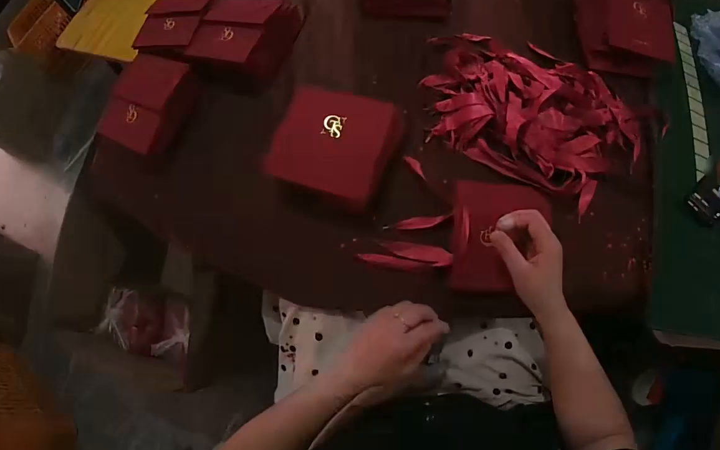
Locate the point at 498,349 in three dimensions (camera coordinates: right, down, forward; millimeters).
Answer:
(194, 182, 505)

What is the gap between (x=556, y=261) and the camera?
0.40m

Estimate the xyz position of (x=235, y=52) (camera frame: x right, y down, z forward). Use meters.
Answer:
(-0.202, -0.268, 0.542)

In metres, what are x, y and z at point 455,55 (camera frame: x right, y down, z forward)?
(0.148, -0.266, 0.547)

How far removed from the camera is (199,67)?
0.55 meters

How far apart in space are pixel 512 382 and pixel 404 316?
21.7 centimetres

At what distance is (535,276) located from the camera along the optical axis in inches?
15.84

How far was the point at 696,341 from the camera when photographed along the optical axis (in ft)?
1.23

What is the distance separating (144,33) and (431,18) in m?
0.55

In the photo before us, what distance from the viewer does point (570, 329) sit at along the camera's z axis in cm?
39.2

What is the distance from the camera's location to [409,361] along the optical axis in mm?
427

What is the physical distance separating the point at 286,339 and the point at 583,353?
0.43m

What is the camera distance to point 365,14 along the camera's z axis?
0.60 meters

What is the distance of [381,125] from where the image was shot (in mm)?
488

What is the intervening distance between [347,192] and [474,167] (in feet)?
0.57

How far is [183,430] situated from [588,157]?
1.22 meters

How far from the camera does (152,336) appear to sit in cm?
77.1
